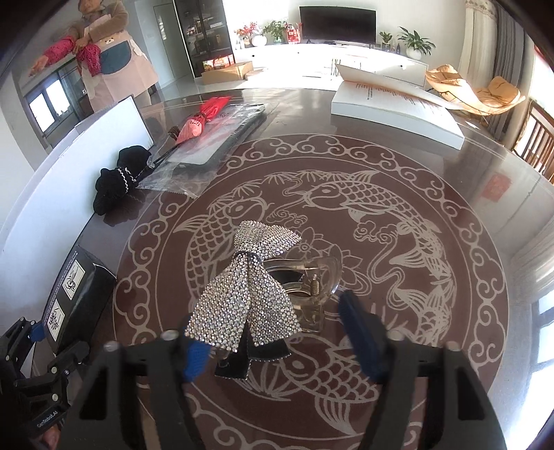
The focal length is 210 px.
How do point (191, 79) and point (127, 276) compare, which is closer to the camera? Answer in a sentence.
Point (127, 276) sits closer.
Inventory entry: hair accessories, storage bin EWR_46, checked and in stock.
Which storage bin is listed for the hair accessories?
Bin EWR_46
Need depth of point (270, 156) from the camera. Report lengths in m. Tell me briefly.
Around 0.217 metres.
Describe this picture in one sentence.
A sparkly silver bow hair clip sits in front of two blurry black gripper fingers, with other small items and white boxes around it and a living room behind.
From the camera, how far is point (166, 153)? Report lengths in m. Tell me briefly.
Maybe 0.245 metres.
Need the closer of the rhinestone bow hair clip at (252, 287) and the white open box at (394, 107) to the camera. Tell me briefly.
The rhinestone bow hair clip, it seems.
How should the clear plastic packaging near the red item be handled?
Grip it lightly by an edge, since it looks thin and could crumple.
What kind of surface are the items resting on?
They are on a glossy dark brown tabletop with an ornate circular pattern.
